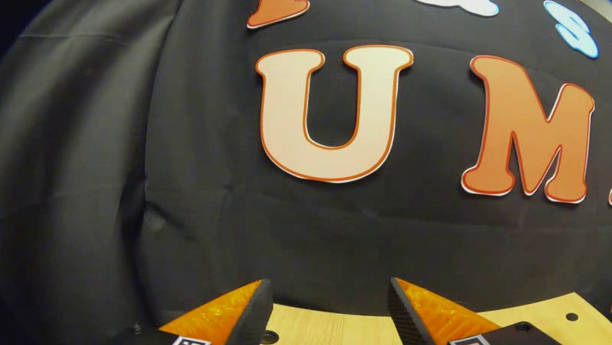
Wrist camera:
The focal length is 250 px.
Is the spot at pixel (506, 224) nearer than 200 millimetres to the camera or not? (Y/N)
N
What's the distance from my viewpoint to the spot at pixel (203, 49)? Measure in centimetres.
Estimated at 53.7 centimetres.
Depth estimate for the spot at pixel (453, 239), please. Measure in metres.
0.422 metres or so.
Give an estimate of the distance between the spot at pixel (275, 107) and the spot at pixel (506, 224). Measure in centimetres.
57.3 centimetres
